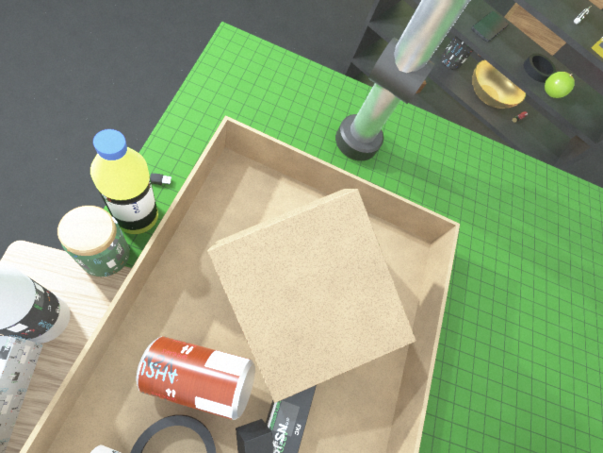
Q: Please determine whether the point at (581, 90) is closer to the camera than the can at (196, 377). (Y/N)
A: N
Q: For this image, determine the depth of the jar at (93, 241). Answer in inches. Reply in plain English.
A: Estimated at 17.0 inches.
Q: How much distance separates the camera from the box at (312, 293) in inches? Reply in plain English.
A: 16.8 inches, roughly.
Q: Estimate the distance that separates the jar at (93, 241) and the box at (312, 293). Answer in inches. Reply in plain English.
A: Roughly 10.1 inches in a straight line.
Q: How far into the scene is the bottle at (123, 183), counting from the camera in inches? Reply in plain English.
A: 16.8 inches from the camera.
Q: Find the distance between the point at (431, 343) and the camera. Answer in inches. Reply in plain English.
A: Around 20.3 inches.
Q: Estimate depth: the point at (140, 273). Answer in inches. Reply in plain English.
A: It's about 18.8 inches away.
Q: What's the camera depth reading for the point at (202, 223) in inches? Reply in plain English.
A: 22.5 inches from the camera.
